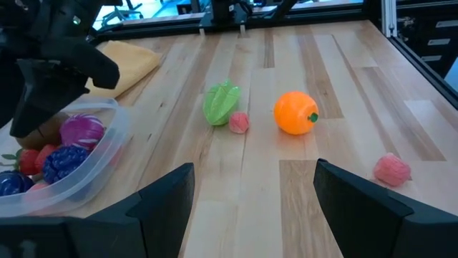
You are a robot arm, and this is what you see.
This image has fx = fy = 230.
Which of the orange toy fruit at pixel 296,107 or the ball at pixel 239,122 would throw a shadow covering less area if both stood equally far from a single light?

the ball

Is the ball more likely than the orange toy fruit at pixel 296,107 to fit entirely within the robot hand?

yes

